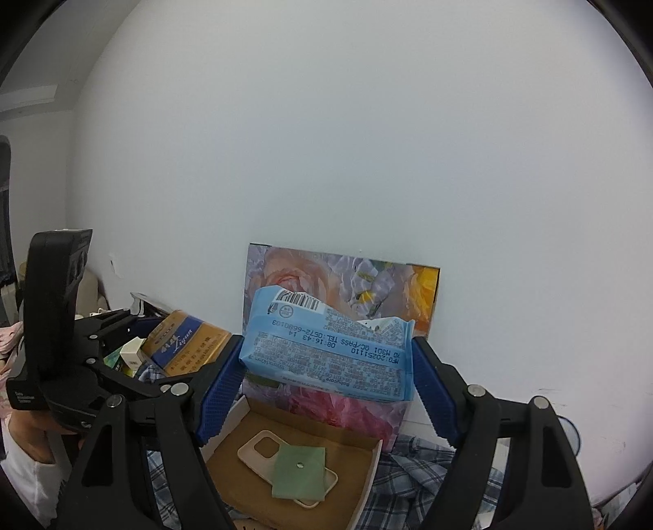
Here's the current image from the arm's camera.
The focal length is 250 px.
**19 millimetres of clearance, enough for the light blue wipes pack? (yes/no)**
no

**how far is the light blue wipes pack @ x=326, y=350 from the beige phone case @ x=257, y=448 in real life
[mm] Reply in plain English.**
Looks like 347 millimetres.

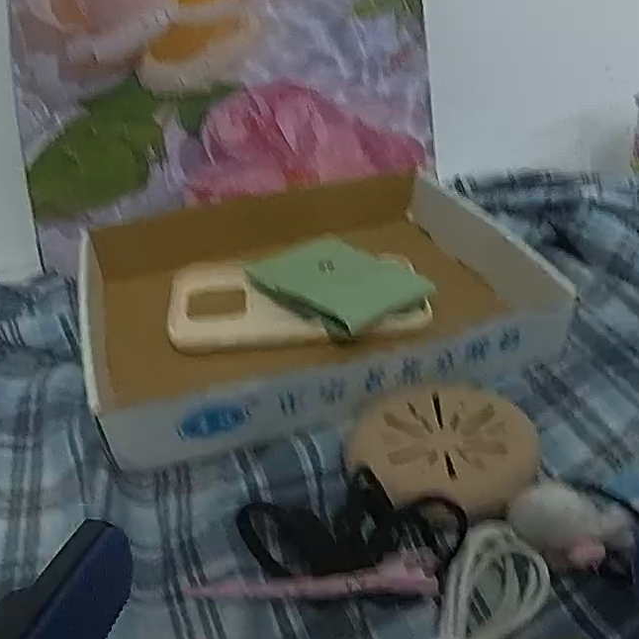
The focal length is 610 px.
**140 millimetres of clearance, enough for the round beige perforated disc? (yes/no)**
yes

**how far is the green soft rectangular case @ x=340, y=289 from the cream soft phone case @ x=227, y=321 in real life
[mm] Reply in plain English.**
Looks like 68 millimetres.

